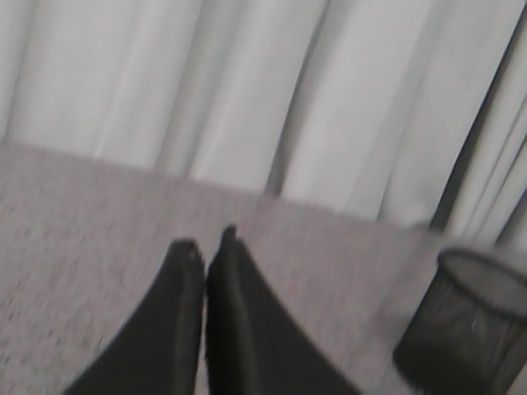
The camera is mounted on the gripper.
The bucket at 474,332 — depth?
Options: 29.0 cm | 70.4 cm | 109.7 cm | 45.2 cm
45.2 cm
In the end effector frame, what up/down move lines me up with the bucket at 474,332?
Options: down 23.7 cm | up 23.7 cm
down 23.7 cm
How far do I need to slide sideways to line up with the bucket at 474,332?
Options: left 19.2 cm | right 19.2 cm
right 19.2 cm
